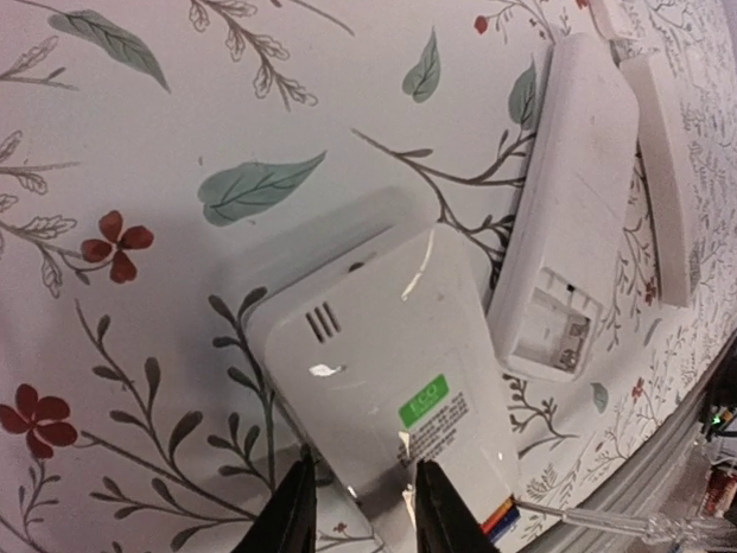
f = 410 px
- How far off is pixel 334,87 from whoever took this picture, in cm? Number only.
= 9.4
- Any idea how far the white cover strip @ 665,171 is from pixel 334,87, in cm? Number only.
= 18.0
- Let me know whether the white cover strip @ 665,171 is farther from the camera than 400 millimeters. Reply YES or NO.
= NO
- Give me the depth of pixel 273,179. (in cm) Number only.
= 9.0
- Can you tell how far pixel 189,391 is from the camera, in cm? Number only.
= 8.5
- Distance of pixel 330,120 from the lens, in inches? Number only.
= 3.7
